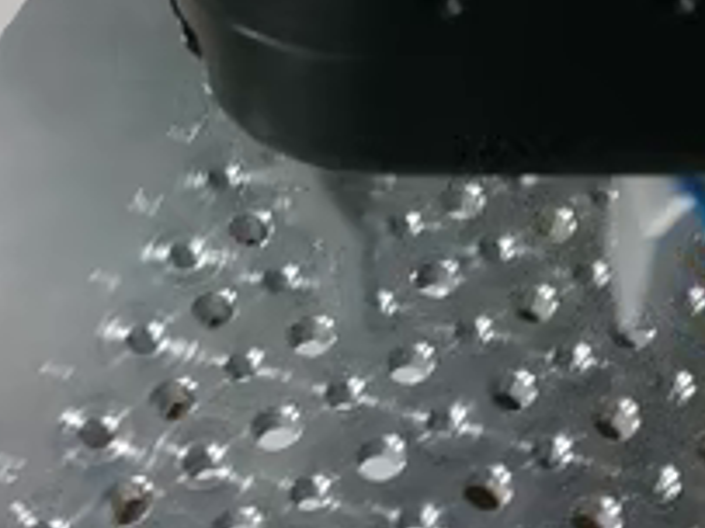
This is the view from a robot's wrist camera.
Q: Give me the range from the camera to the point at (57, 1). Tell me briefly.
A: Relative to the camera, the point at (57, 1) sits at a depth of 9.9in.
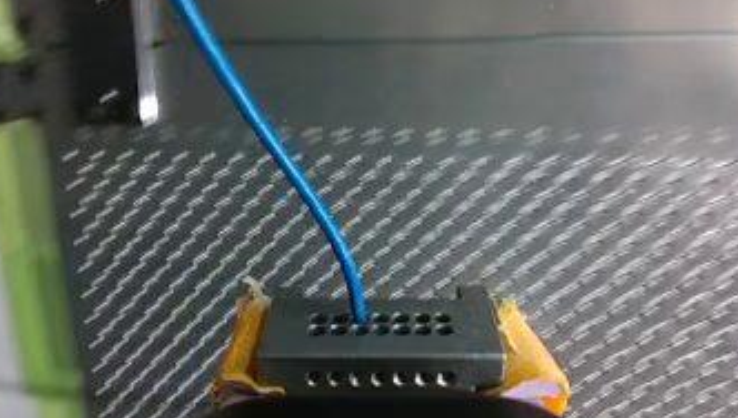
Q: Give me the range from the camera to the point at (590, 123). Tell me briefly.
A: Relative to the camera, the point at (590, 123) sits at a depth of 15.6in.
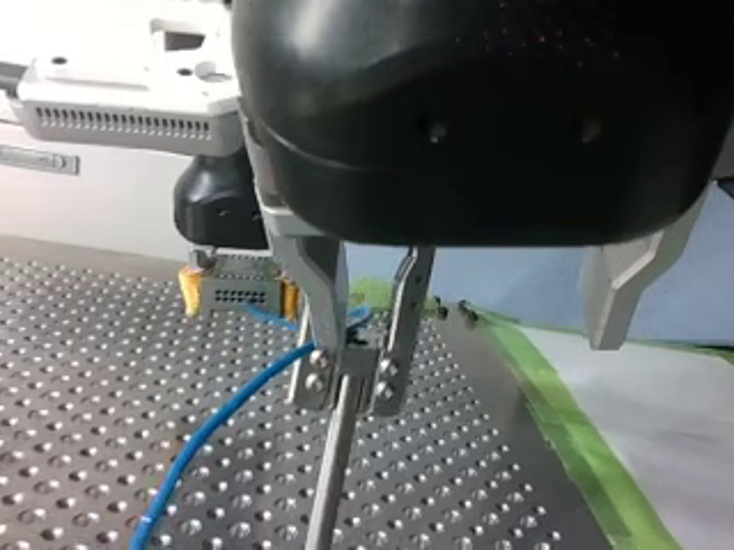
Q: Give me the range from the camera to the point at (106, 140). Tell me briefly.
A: Relative to the camera, the point at (106, 140) sits at a depth of 11.0in.
